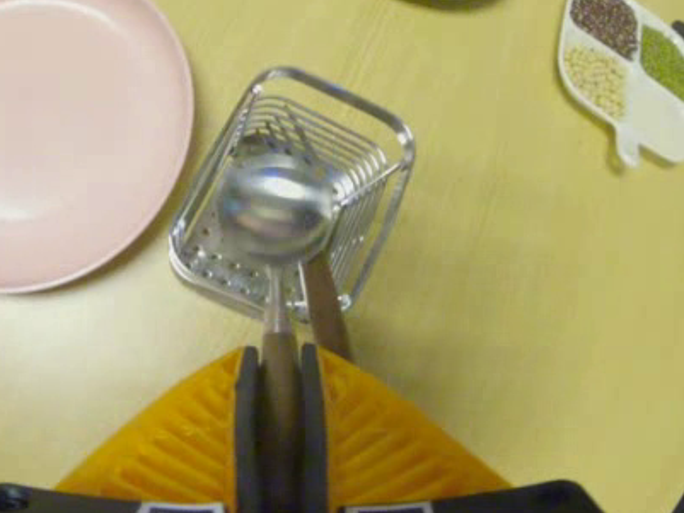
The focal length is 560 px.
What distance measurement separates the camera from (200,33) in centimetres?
31.1

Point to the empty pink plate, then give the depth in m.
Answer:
[17,123], 0.265 m

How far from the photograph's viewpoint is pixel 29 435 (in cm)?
25.3

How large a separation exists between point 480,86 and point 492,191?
8.6 cm

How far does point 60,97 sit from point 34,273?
116 mm

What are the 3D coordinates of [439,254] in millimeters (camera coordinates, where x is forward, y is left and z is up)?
(338, -59, 0)

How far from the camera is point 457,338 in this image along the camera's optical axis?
33.5 cm

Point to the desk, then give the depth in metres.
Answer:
(551, 302), 0.357 metres

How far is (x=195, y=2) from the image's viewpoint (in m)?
0.312

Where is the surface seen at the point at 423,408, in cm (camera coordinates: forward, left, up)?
(32.4, -5.0, -10.7)

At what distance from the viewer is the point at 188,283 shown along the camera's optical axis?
0.888ft

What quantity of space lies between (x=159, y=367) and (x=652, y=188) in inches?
14.85

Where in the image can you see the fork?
(326, 311)

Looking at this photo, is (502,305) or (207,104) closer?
(207,104)

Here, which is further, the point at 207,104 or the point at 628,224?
the point at 628,224

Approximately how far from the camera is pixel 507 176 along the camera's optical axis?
1.176 feet

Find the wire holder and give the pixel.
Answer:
(364, 176)

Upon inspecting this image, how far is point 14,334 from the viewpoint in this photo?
0.258 m

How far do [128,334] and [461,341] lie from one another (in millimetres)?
191

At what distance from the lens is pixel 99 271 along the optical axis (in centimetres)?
27.6

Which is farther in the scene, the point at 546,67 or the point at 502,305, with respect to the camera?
the point at 546,67
